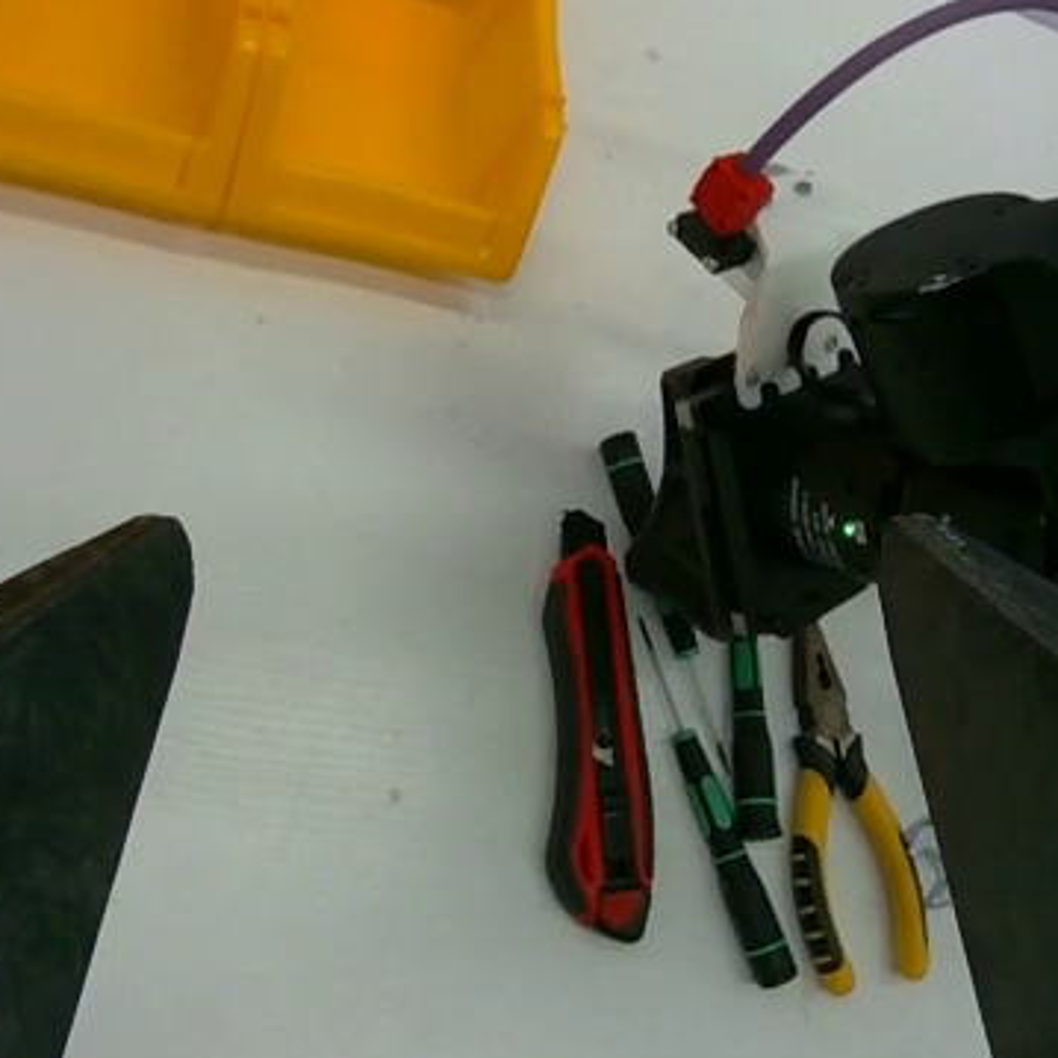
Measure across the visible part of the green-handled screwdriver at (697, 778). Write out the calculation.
Physical span ≈ 13.3 cm
Edge pixels: (645, 649), (780, 985)
Span in pixels = sqrt((780 - 645)^2 + (985 - 649)^2) = 362 px
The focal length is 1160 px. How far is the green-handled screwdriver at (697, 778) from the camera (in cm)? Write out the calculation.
Distance = focal length * physical span / span in pixels = 1160 * 13.3 / 362 = 42.6 cm
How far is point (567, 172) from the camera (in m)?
0.55
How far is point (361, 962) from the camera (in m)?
0.38
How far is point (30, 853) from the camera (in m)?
0.11
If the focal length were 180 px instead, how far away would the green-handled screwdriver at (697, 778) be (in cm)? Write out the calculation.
Distance = focal length * physical span / span in pixels = 180 * 13.3 / 362 = 6.6 cm
